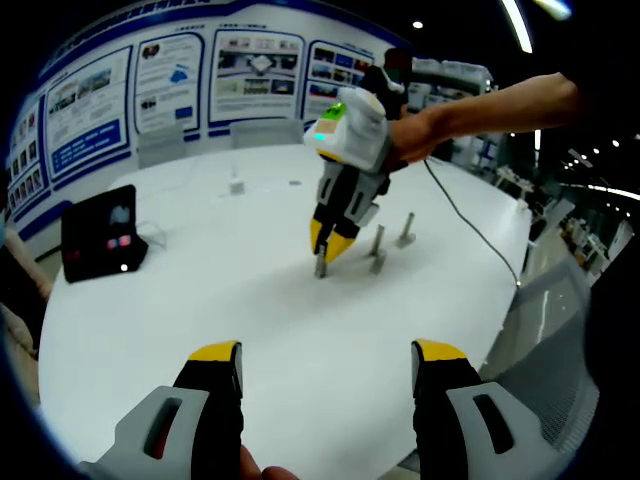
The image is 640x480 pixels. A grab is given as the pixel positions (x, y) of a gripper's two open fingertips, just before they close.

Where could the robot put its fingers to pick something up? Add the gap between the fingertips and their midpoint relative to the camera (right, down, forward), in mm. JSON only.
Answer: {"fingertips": [[366, 243], [389, 244]], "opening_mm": 39, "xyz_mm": [89, -2, 338]}

